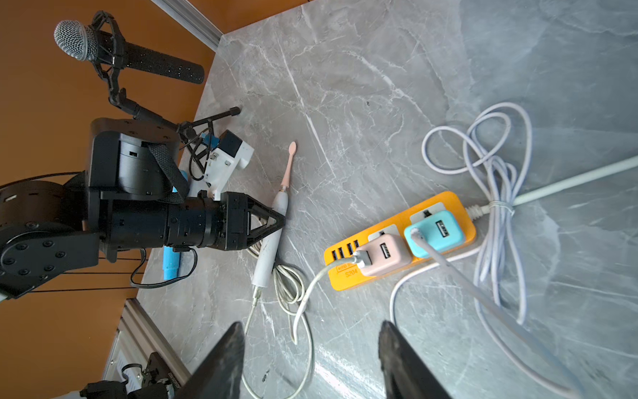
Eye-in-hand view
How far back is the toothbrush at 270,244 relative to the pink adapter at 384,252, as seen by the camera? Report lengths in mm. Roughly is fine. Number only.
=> 150
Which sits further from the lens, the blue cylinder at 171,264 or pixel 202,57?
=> pixel 202,57
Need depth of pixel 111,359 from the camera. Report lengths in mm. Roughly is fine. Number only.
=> 612
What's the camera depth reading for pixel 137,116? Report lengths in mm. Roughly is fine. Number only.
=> 425
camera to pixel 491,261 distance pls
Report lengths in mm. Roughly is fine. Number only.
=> 220
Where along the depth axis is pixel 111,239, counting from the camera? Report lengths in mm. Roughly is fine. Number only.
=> 232
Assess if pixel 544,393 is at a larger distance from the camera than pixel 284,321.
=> No
